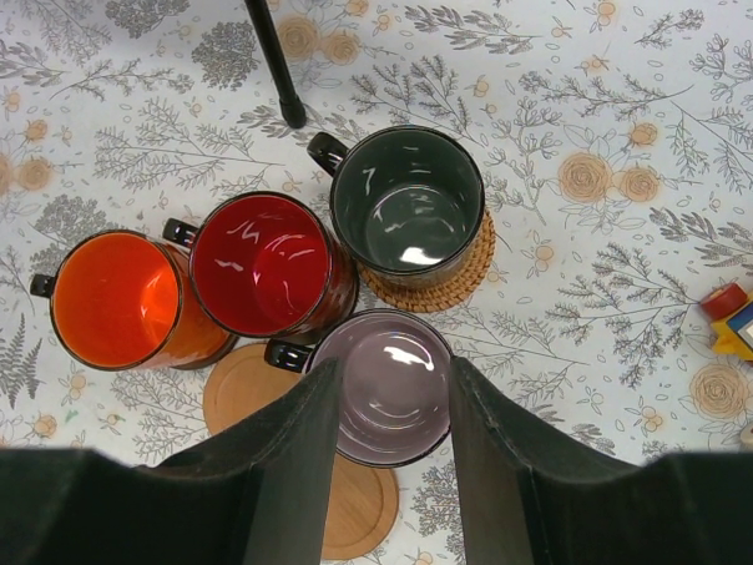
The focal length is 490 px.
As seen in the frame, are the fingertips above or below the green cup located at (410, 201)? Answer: Below.
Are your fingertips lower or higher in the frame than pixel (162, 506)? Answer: Higher.
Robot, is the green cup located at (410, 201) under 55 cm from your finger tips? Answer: Yep.
